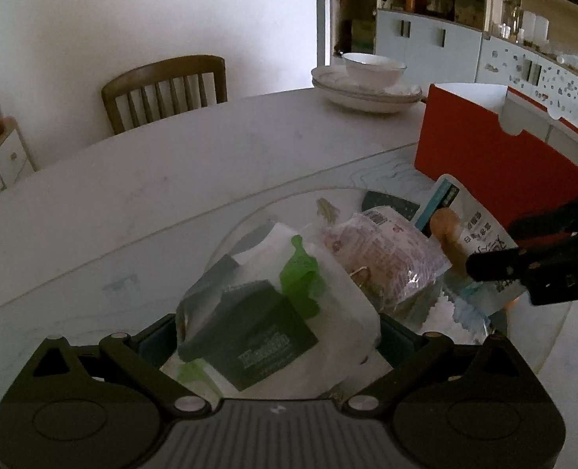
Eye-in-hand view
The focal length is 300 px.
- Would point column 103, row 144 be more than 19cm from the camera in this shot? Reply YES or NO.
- YES
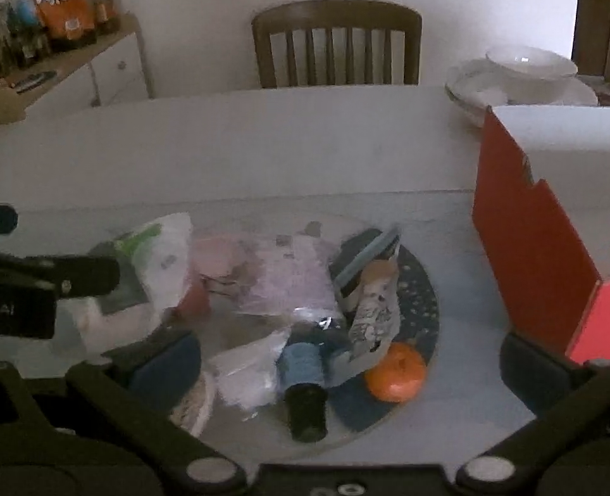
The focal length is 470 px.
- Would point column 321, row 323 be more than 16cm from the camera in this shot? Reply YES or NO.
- YES
